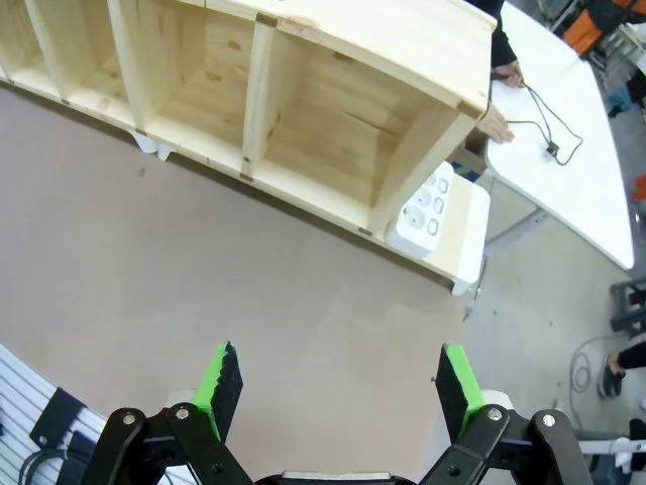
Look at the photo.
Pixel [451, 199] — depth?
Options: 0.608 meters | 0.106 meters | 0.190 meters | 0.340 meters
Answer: 0.608 meters
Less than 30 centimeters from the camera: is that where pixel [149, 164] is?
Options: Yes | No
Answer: No
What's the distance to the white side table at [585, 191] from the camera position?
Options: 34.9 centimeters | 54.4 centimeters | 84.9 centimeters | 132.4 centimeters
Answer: 84.9 centimeters
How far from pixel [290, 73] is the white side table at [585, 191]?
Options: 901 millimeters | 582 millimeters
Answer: 901 millimeters
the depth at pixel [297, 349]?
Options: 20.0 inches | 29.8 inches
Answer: 20.0 inches
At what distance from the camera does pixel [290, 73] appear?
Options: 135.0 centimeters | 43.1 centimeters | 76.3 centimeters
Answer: 43.1 centimeters
